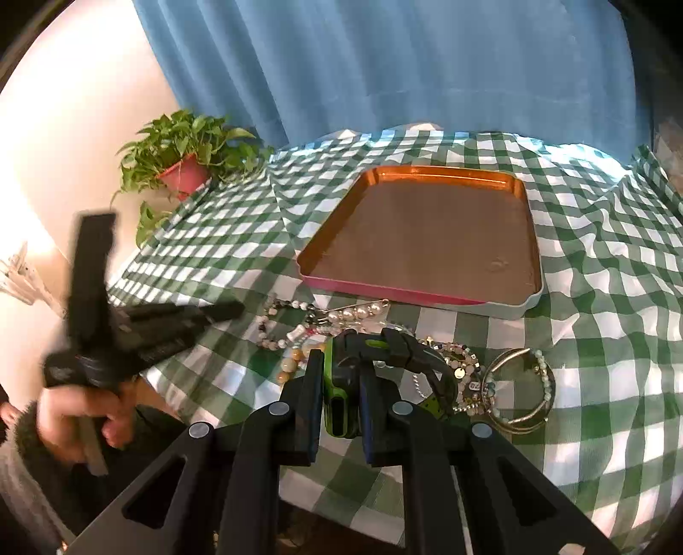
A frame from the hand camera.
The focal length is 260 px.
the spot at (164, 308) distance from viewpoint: 195 millimeters.
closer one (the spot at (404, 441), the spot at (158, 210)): The spot at (404, 441).
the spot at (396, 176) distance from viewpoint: 391 millimeters.
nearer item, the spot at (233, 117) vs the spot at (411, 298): The spot at (411, 298).
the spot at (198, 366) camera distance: 244 millimeters.
